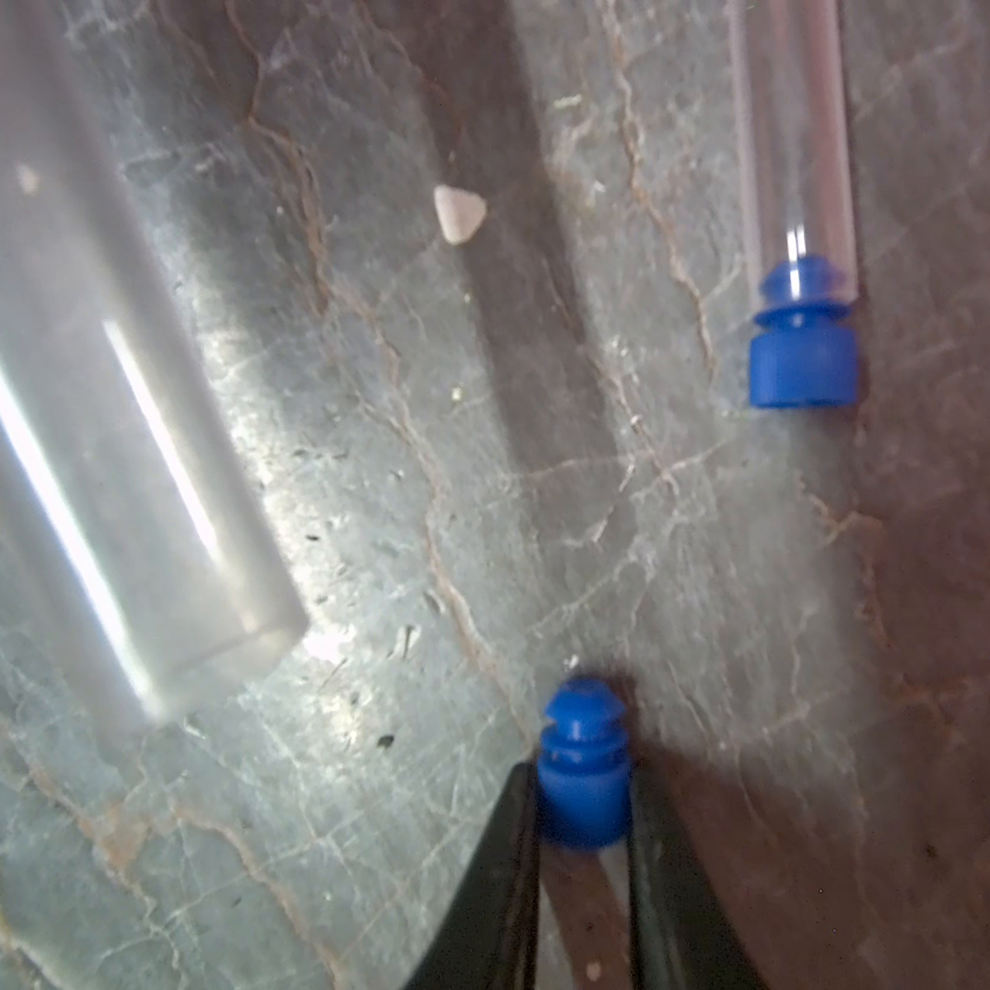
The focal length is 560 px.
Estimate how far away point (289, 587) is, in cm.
9.6
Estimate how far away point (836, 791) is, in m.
0.099
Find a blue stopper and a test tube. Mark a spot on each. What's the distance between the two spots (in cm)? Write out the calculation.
Blue stopper: at (582, 765), depth ≈ 8.6 cm
Test tube: at (802, 345), depth ≈ 8.1 cm
Gap in the image plane ≈ 6.8 cm
Depth gap = 8.6 − 8.1 = 0.5 cm
Distance = √(gap in the image plane² + depth gap²) = √(6.8² + 0.5²) = 6.8 cm
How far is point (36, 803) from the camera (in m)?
0.098
